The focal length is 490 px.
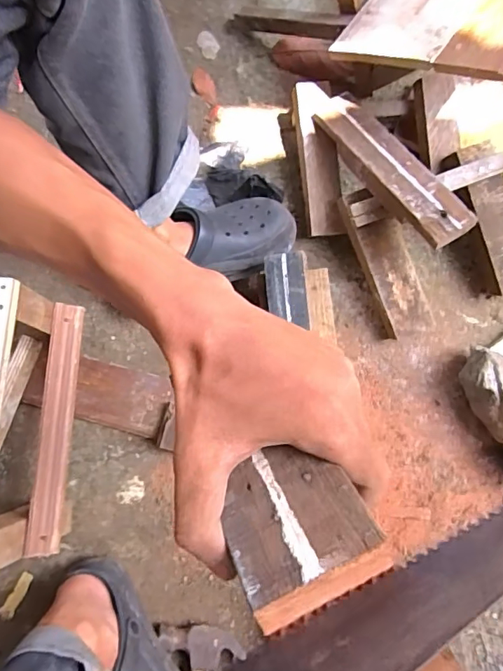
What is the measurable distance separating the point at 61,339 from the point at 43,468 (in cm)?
15.2

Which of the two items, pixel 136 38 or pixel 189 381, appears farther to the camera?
pixel 136 38

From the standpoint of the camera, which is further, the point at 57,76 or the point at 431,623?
the point at 57,76

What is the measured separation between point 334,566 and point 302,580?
0.01 m

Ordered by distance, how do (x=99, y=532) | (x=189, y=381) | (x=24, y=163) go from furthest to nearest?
1. (x=99, y=532)
2. (x=24, y=163)
3. (x=189, y=381)

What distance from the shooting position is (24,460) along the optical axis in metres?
0.69

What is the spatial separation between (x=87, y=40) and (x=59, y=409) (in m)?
0.41

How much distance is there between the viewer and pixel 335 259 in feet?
2.43

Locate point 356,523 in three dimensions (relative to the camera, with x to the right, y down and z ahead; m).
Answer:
(0.042, 0.075, 0.206)

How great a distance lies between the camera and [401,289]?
0.70 m

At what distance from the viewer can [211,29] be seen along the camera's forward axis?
79.8cm

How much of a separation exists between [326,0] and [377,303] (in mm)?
544

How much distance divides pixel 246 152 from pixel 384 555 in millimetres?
668

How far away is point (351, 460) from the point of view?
0.23m

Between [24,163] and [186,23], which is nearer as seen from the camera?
[24,163]

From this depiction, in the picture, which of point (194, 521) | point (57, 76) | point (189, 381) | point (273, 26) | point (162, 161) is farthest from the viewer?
point (273, 26)

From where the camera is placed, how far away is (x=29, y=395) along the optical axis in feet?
2.22

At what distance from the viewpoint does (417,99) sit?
2.371 ft

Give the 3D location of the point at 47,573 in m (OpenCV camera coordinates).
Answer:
(-0.271, 0.311, 0.665)

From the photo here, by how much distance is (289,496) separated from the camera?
0.22 m

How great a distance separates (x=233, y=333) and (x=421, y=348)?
22.39 inches

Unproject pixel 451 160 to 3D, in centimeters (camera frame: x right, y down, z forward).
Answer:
(28.8, -25.4, 69.7)

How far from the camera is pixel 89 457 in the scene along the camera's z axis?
69.0 cm
